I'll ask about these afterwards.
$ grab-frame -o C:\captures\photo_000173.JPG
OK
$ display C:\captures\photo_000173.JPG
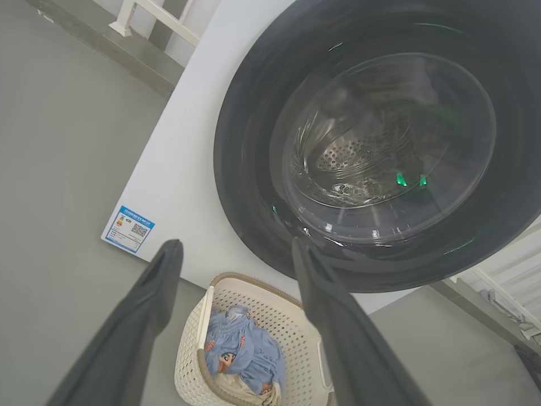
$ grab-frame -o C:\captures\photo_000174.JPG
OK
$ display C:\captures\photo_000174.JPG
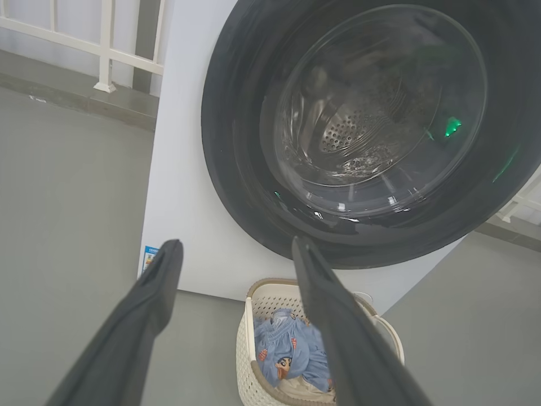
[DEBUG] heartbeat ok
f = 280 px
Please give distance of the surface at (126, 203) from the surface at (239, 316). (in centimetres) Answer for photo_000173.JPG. Roughly 28.0 centimetres.
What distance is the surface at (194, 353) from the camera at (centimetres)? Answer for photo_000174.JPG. Roughly 51.1 centimetres.
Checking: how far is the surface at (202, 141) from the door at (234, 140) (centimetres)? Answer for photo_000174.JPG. Around 4.2 centimetres, point to point.
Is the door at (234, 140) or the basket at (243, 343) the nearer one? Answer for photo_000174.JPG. Should be the door.
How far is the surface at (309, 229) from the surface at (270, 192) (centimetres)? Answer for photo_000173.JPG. They're about 10.2 centimetres apart.
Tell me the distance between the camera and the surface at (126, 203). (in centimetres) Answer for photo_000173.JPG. It's about 45.8 centimetres away.
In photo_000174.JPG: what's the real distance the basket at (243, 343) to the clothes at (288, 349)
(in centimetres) Around 8.4 centimetres.
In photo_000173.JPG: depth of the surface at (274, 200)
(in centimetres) 43.9 centimetres, roughly.
